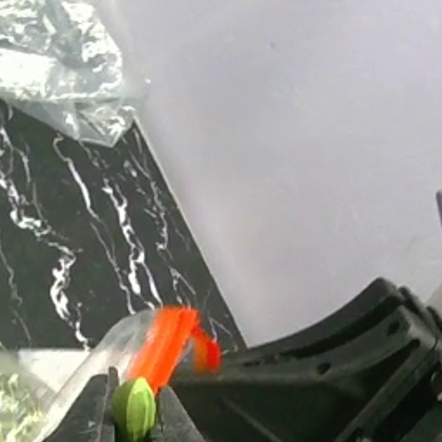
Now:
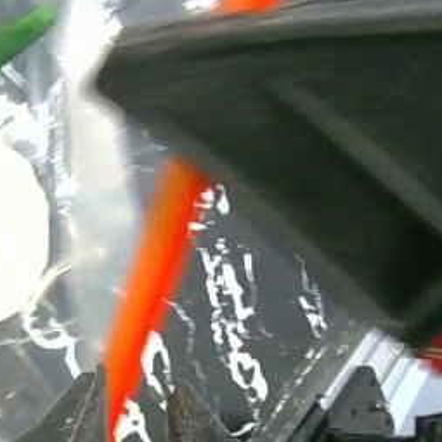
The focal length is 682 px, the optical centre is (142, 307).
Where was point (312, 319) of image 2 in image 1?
out of view
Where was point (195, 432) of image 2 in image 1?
on the gripper
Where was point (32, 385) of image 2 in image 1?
out of view
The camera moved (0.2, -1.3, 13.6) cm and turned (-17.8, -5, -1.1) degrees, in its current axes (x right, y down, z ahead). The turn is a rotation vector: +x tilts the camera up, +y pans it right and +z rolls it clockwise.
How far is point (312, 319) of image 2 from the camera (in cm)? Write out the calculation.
Same point in image 1: out of view, so can't triangulate
Depth ≈ 50.9 cm
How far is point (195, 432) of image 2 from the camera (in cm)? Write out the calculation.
Same point in image 1: it moves with the camera, so can't triangulate
Depth ≈ 10.8 cm
